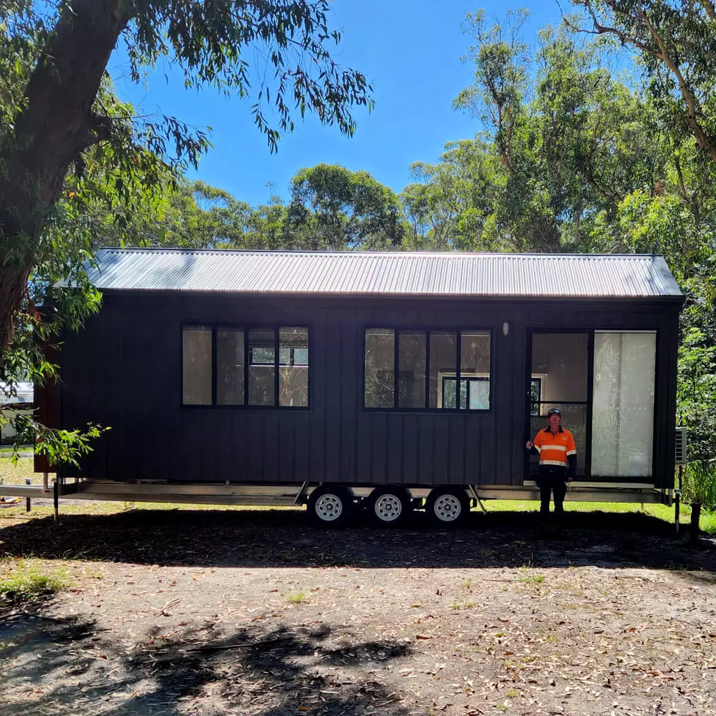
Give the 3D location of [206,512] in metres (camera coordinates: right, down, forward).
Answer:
(-2.22, 2.27, 8.98)

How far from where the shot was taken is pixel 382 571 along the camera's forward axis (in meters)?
5.98

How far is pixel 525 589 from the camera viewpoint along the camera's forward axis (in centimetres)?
541

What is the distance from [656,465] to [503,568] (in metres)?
2.87

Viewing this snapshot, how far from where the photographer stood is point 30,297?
17.7 ft

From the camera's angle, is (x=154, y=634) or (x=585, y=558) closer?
(x=154, y=634)

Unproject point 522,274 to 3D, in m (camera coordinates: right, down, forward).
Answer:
(2.20, -1.12, 8.21)

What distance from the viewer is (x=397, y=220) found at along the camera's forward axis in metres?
32.2

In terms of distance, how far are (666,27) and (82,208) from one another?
12777 mm

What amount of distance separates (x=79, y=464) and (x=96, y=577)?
2.56 meters

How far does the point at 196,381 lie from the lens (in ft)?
26.2

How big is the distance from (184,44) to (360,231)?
26595mm

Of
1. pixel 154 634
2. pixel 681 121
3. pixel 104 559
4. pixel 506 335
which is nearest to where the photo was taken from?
pixel 154 634

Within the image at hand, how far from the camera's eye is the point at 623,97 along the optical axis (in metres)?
20.8

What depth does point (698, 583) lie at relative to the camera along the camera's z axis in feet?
18.5

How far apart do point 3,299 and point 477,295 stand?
520 centimetres

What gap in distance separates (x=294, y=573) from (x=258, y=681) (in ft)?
7.25

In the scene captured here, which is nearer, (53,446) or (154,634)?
(154,634)

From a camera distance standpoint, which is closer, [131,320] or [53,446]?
[53,446]

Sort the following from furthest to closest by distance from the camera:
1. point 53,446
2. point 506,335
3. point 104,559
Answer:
point 506,335, point 104,559, point 53,446

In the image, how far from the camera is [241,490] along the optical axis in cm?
788

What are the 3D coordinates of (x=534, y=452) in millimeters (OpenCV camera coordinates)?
(2606, 1393, 9031)

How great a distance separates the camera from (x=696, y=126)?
13102 mm
